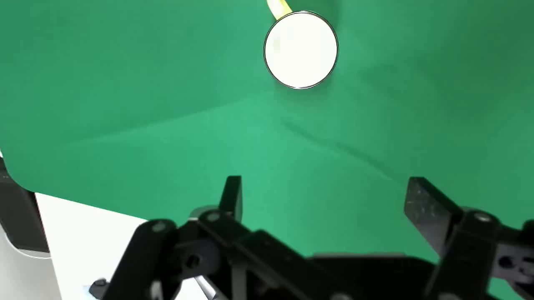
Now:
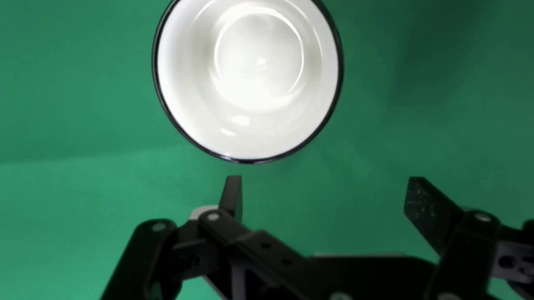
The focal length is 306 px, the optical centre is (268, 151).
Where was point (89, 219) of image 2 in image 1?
[223, 140]
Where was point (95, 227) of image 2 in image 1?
[227, 144]
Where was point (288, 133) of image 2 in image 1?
[321, 70]
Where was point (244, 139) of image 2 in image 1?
[302, 76]
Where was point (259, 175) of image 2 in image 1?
[311, 100]
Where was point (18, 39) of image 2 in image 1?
[187, 50]
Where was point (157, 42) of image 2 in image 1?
[265, 42]
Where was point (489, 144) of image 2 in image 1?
[436, 61]
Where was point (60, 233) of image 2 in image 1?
[209, 150]
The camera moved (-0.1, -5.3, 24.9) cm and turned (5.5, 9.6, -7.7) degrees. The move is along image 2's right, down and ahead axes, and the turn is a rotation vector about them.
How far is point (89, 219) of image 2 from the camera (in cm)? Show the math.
Same point in image 1: (223, 140)
Lens distortion: small
Without the rotation = (223, 140) rotated by (-5.5, -9.6, 7.7) degrees = (169, 160)
Disparity in x = 169 - 89 = 80 px
Pixels from centre = 169 - 268 = -99 px
Depth = (focal length × move right - pixels from centre × move ahead) / disparity = (306 × (-0.1) - (-99) × 24.9) / 80 = (-30.6 - (-2465.1)) / 80 = 2434.5 / 80 = 30.4 cm
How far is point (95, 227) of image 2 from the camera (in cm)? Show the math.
Same point in image 1: (227, 144)
Lens distortion: small
Without the rotation = (227, 144) rotated by (-5.5, -9.6, 7.7) degrees = (172, 164)
Disparity in x = 172 - 95 = 77 px
Pixels from centre = 172 - 268 = -96 px
Depth = (focal length × move right - pixels from centre × move ahead) / disparity = (306 × (-0.1) - (-96) × 24.9) / 77 = (-30.6 - (-2390.4)) / 77 = 2359.8 / 77 = 30.6 cm
